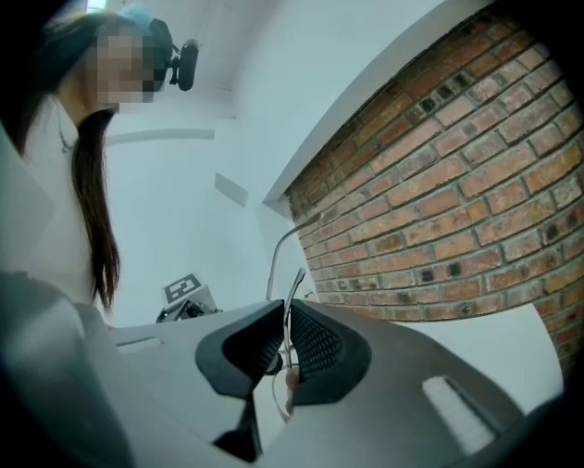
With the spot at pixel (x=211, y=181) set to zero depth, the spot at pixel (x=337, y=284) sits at -11 cm.
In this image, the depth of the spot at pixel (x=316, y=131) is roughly 39 cm.
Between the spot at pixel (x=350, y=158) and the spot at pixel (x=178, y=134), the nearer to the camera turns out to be the spot at pixel (x=350, y=158).
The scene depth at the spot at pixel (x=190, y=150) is 68 cm.
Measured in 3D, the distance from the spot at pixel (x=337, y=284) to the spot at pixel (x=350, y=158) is 51 cm.
